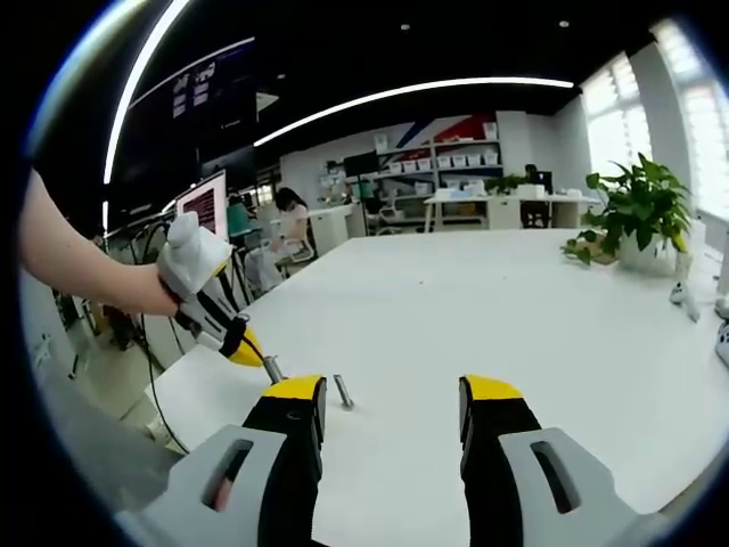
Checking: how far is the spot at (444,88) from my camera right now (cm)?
Its depth is about 420.6 cm.
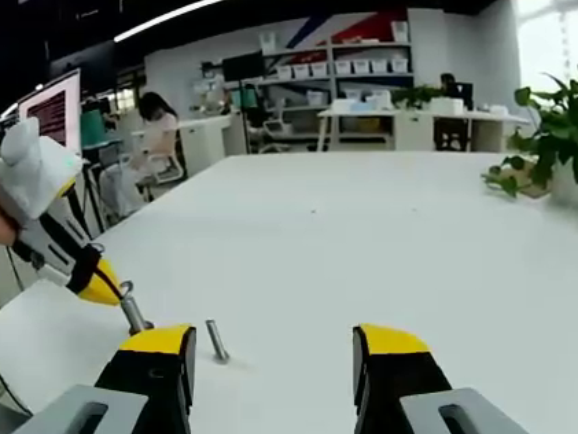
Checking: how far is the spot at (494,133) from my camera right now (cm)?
Its depth is about 261.5 cm.
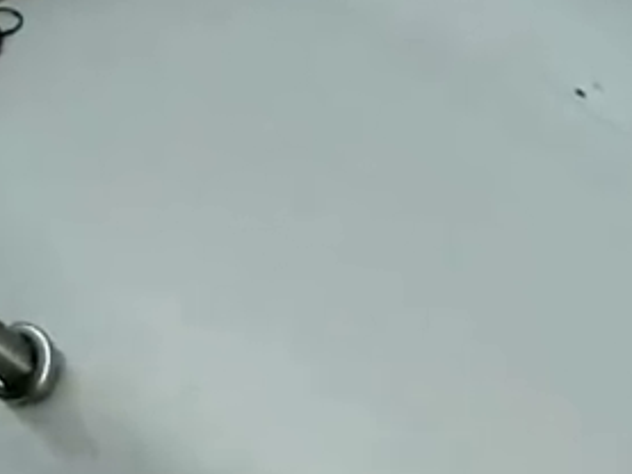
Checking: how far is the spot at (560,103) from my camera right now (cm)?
Its depth is about 34.1 cm.
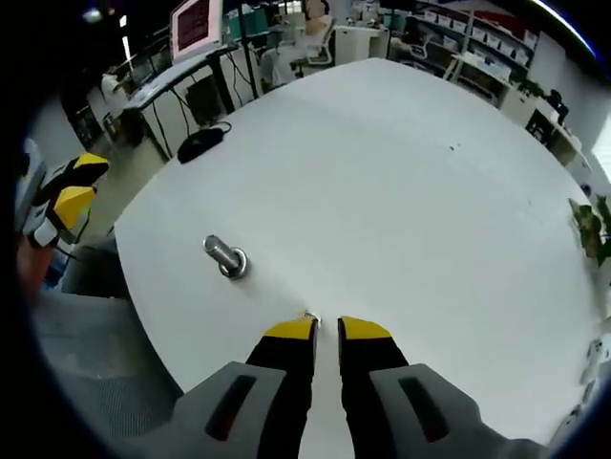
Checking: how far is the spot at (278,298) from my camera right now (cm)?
Its depth is about 20.9 cm.
